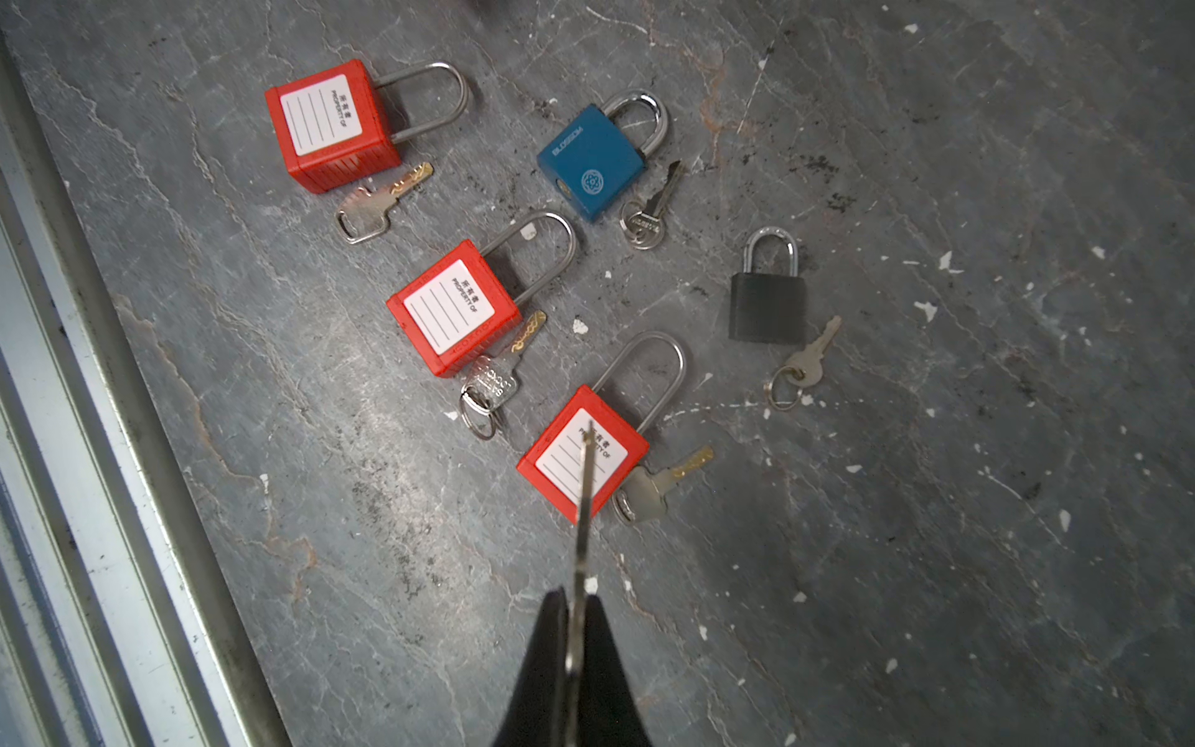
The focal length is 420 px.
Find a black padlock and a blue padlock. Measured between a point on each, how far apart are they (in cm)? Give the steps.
Black padlock: at (765, 297), depth ~ 19.3 cm
Blue padlock: at (591, 159), depth ~ 19.1 cm
Offset in the image plane ~ 9.9 cm
Depth offset = 19.3 - 19.1 = 0.2 cm
Total distance = sqrt(offset in the image plane**2 + depth offset**2) = sqrt(9.9**2 + 0.2**2) = 9.9 cm
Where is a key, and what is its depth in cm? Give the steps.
Location: (363, 211)
Opposite edges: (341, 234), (428, 162)
Apparent size = sqrt((428 - 341)**2 + (234 - 162)**2) = 113 px
Real size ~ 5.2 cm
Depth = focal length * real size / apparent size = 420 * 5.2 / 113 = 19.3 cm
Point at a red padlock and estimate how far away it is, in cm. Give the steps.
Location: (338, 144)
Opposite edges: (280, 146), (465, 82)
Apparent size = sqrt((465 - 280)**2 + (146 - 82)**2) = 196 px
Real size ~ 8.8 cm
Depth = focal length * real size / apparent size = 420 * 8.8 / 196 = 18.9 cm
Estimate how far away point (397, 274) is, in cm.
20.1
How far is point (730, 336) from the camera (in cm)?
19.6
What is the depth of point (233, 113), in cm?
20.5
